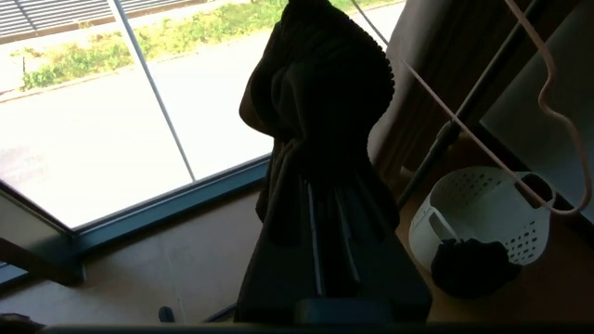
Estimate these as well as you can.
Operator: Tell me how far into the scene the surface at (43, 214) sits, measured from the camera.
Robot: It's about 95.1 cm away.
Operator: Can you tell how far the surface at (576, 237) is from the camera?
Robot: Around 129.7 cm.
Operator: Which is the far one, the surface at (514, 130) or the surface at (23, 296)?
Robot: The surface at (514, 130).
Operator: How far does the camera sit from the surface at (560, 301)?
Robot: Estimated at 113.7 cm.
